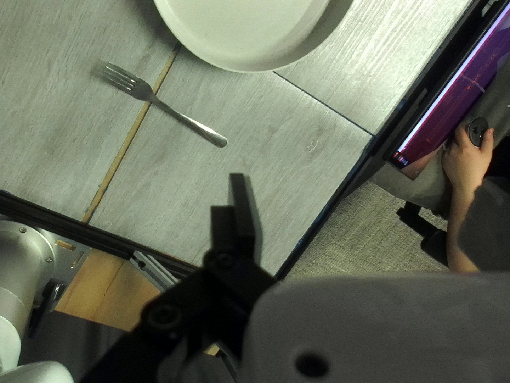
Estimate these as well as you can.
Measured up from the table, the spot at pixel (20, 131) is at 0.0 cm.
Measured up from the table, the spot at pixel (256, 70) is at 1.9 cm.
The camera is 47.8 cm above the table.
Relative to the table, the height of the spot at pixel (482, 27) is 1.7 cm.
